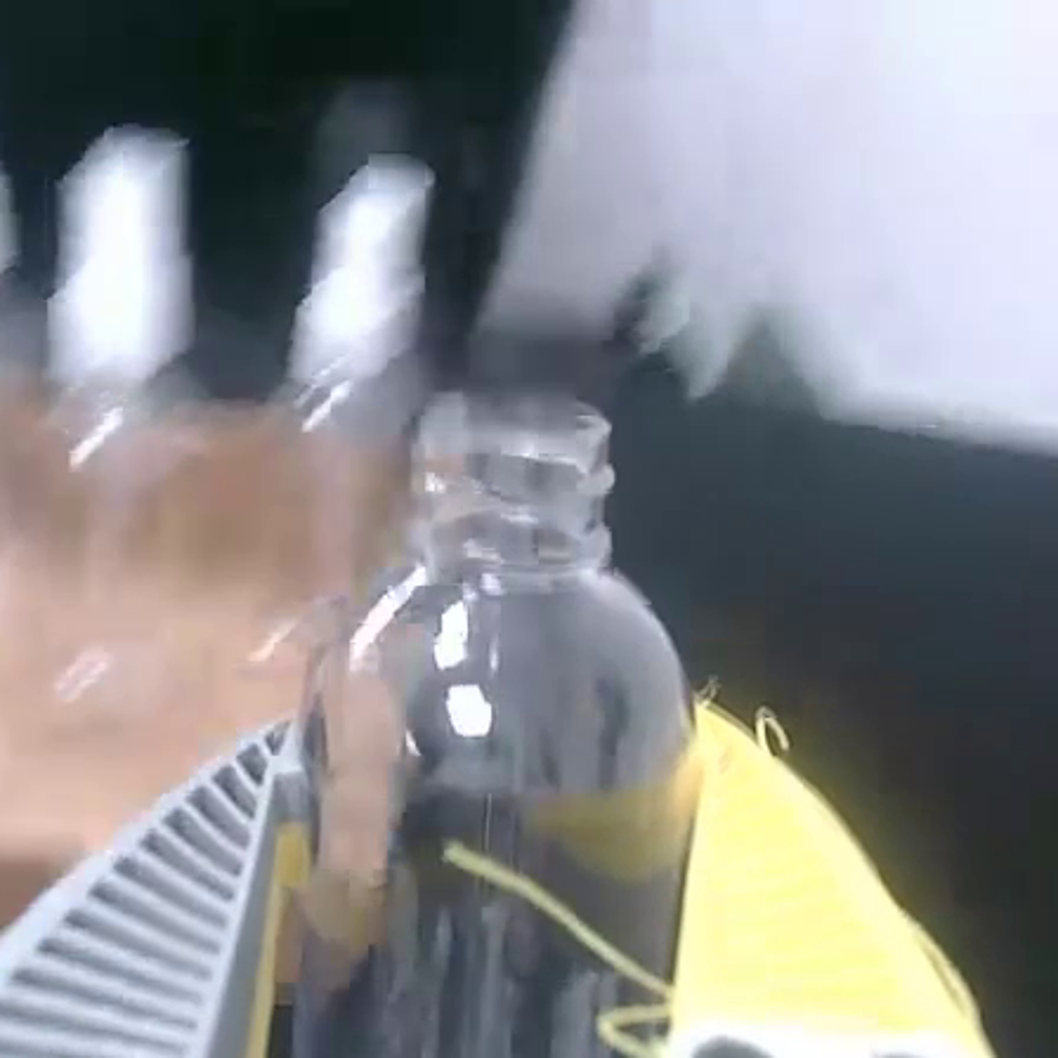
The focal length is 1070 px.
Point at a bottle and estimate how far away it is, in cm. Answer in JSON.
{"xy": [497, 721], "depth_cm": 10.2}
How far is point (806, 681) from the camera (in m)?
0.387
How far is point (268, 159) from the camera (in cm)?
59.5
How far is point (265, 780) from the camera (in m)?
0.111
